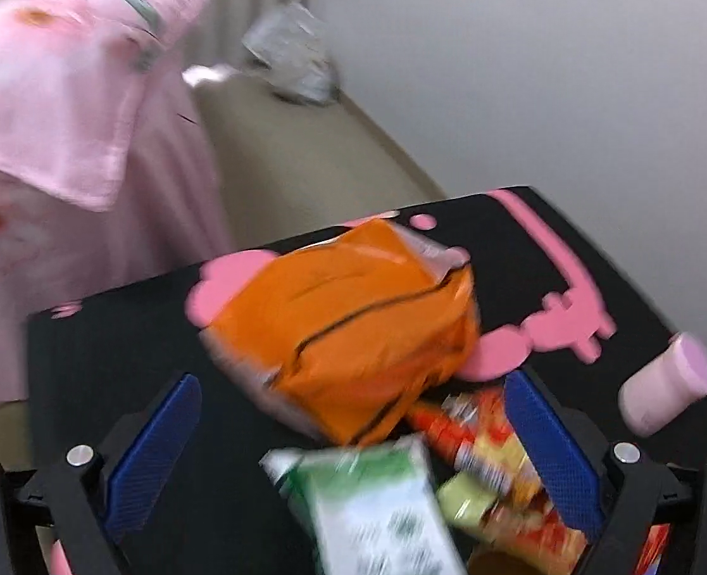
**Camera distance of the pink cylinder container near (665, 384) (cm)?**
20.6 cm

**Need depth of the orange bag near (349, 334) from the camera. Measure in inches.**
7.6 in

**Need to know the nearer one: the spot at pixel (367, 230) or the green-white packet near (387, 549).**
the green-white packet near (387, 549)

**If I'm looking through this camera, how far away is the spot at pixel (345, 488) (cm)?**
14.1 cm

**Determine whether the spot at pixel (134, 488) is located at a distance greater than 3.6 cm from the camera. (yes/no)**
yes

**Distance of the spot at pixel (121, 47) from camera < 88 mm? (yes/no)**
no

